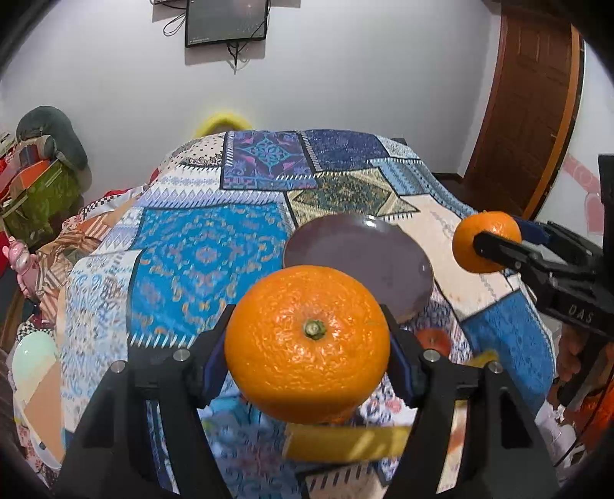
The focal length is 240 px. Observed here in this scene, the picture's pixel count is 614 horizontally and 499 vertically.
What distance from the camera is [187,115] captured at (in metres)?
0.988

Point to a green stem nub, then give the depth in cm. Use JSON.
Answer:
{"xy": [314, 329], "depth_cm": 7.1}

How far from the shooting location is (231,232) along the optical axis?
340 millimetres

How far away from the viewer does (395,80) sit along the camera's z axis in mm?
1166

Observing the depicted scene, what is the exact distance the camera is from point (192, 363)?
6.7 centimetres

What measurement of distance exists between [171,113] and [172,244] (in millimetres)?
1102

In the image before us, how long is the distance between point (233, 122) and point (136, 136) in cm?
57.1

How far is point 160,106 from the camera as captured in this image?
2.926 feet

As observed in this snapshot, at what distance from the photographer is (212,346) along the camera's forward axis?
0.077m

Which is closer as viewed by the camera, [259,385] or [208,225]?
[259,385]

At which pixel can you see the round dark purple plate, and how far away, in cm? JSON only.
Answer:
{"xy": [383, 250], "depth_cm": 32.6}

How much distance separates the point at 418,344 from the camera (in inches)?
3.08

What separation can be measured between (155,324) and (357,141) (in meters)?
0.610

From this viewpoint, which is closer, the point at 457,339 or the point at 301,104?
the point at 457,339

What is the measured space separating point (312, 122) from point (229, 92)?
1.699ft

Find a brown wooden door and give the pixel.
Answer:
(526, 114)

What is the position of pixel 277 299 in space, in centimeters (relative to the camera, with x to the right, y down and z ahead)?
(-1.0, 1.8, 7.9)

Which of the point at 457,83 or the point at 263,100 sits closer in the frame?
the point at 263,100

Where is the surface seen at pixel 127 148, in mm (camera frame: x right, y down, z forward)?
(-1013, -556, 946)

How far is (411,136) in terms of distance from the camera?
4.984 ft
